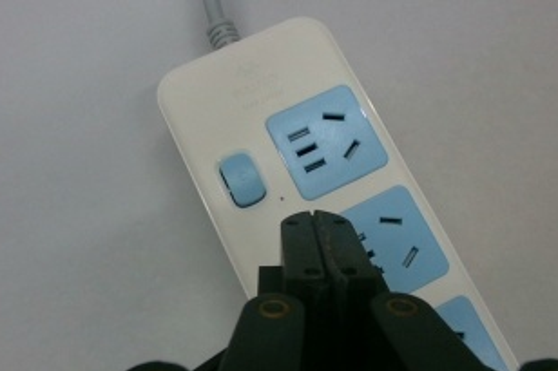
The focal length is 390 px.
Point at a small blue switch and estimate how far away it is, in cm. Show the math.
Location: (245, 185)
Endpoints: (231, 156), (254, 203)
Size in the image = √((254 - 231)² + (203 - 156)²) = 52 px
True size ≈ 1.8 cm
Depth = focal length · true size / size in the image = 390 · 1.8 / 52 = 13.5 cm
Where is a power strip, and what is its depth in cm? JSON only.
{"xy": [285, 142], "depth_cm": 13.9}
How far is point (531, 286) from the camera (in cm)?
16.2
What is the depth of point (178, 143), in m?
0.14
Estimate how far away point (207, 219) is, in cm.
16.4
